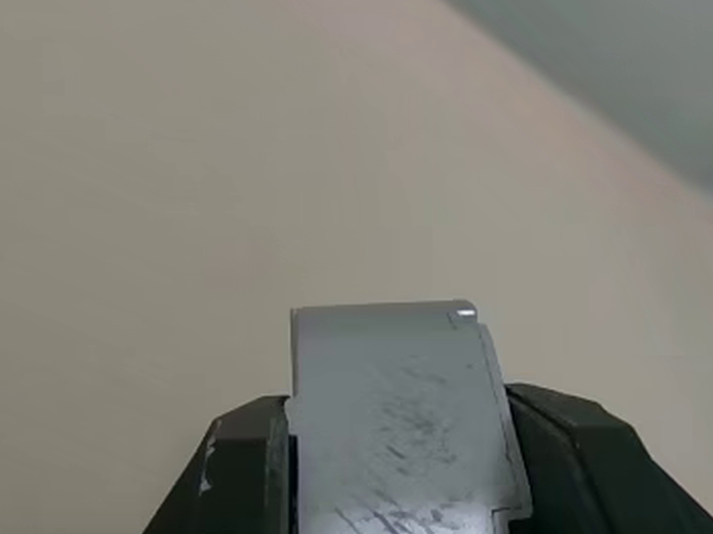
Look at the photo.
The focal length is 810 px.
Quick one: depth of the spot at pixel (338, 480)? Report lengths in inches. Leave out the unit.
3.2
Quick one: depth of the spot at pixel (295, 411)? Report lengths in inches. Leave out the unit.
3.5
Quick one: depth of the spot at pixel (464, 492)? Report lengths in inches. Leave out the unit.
3.1
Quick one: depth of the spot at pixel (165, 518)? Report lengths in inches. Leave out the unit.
2.7
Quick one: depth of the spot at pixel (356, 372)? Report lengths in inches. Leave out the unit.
3.6
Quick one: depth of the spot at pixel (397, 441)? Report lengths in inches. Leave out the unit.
3.3
